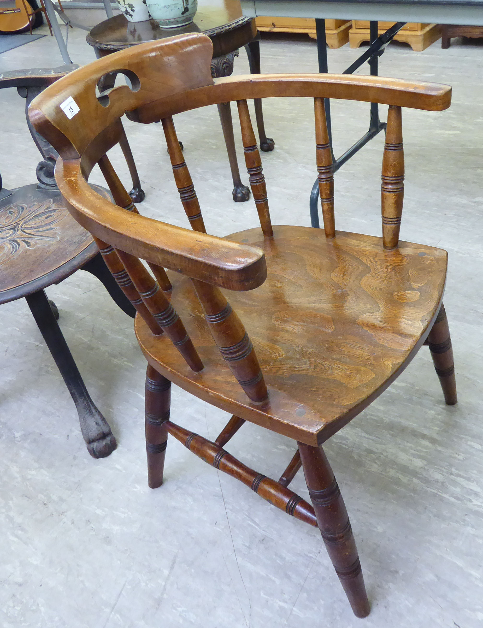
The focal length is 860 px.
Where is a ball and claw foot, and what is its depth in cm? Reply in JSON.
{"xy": [95, 429], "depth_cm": 159.4}
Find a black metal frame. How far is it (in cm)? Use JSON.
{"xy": [351, 69], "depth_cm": 195.9}
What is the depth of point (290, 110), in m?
2.849
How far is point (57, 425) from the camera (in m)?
1.680
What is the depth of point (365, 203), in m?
2.185
